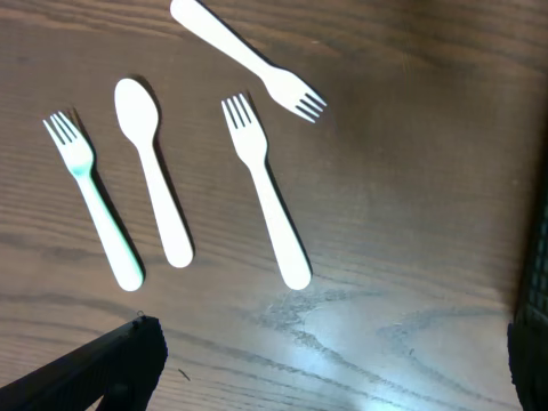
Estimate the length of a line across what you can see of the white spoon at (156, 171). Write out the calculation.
Actual span ≈ 16.5 cm
Opposite edges: (125, 79), (187, 264)
Span in the image = √((187 − 125)² + (264 − 79)²) = 195 px
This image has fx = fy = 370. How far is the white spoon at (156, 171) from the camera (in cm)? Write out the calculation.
Distance from the camera = focal length × actual span / span in the image = 370 × 16.5 / 195 = 31.3 cm
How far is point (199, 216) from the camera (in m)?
0.31
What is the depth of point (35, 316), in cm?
32.3
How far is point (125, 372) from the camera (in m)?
0.08
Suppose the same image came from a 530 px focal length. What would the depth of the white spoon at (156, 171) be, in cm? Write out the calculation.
Distance from the camera = focal length × actual span / span in the image = 530 × 16.5 / 195 = 44.8 cm
